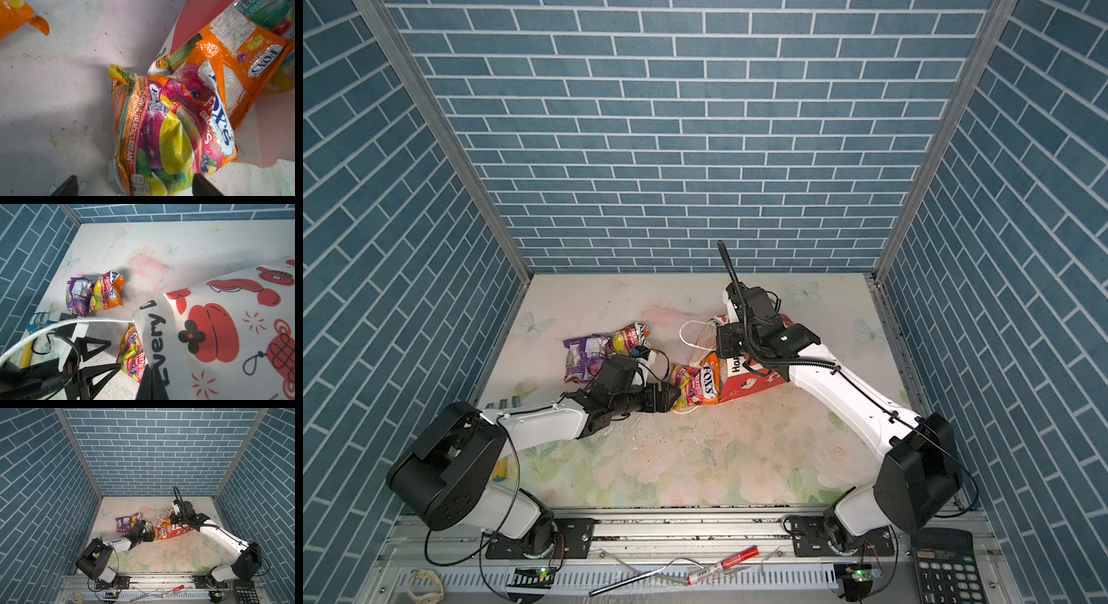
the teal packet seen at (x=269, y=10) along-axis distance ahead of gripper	13.1 centimeters.
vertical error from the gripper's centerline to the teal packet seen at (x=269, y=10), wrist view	Up 11.2 centimeters.
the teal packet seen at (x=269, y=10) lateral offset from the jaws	Right 16.8 centimeters.
